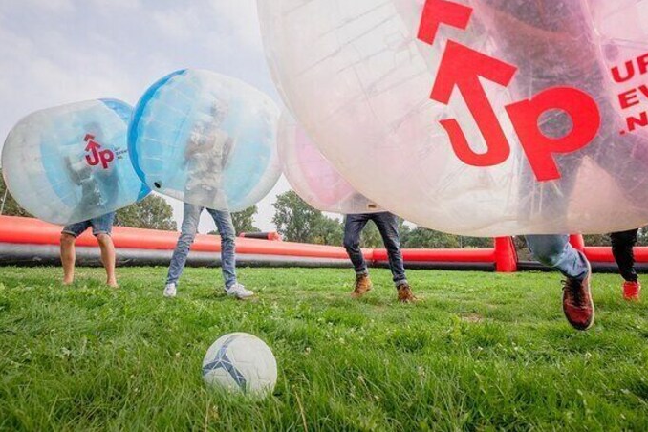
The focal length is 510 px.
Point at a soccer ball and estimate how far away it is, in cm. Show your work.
Pixel: (240, 365)
Opposite edges: (205, 356), (276, 374)
Size in pixels = sqrt((276 - 205)**2 + (374 - 356)**2) = 73 px
Physical size ~ 19.9 cm
Distance from the camera = focal length * physical size / size in pixels = 510 * 19.9 / 73 = 139.0 cm
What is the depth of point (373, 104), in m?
1.105
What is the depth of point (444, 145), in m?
1.086
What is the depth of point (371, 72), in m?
1.096
